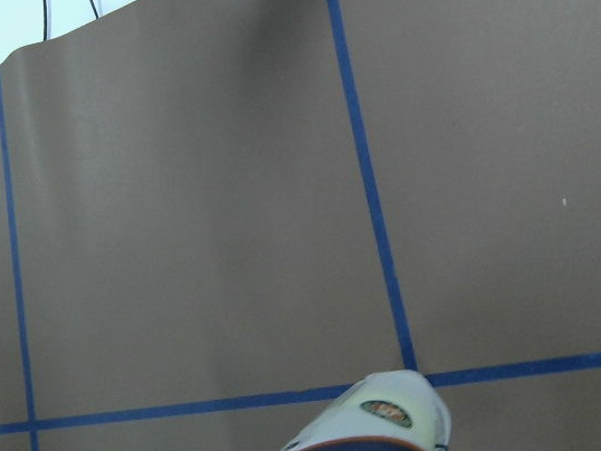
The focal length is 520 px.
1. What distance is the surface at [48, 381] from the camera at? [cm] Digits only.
53.7
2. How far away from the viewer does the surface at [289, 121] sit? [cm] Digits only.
44.8
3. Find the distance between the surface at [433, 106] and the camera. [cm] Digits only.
40.0
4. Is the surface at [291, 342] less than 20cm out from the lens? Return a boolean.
false
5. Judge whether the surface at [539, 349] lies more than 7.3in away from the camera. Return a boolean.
true
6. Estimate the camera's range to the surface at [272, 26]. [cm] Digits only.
45.8
